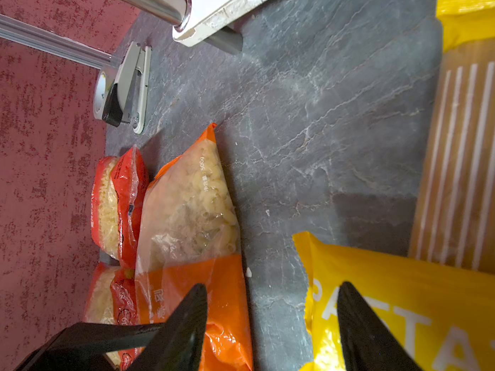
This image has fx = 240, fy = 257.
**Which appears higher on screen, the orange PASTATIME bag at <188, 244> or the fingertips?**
The orange PASTATIME bag at <188, 244>.

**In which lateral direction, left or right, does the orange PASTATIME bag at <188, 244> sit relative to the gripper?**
Left.

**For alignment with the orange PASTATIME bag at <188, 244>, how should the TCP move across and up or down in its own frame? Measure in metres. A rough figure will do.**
Left by 0.08 metres, down by 0.09 metres.

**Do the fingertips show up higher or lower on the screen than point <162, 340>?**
Higher.

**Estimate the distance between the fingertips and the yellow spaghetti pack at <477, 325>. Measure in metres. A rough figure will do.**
0.08 metres.

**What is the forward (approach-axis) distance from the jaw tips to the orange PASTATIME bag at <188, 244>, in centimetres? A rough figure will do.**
12 centimetres.

